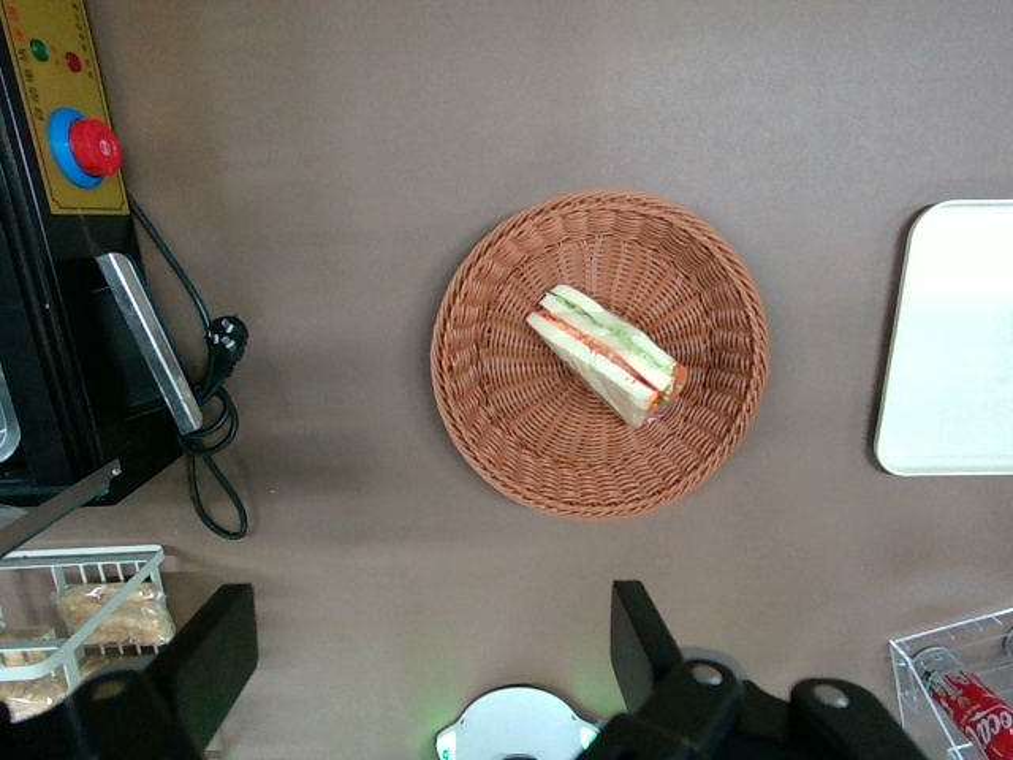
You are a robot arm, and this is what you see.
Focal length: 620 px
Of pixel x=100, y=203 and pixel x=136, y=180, pixel x=136, y=180 is lower.
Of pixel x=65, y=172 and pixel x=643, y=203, pixel x=643, y=203 is lower.
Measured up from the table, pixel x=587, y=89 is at 0 millimetres.
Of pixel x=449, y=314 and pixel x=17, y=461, pixel x=449, y=314 is lower.
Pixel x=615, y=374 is 110 millimetres above the table.
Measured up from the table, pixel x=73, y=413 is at 154 millimetres.
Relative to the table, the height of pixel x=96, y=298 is 95 millimetres.
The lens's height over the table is 575 millimetres.
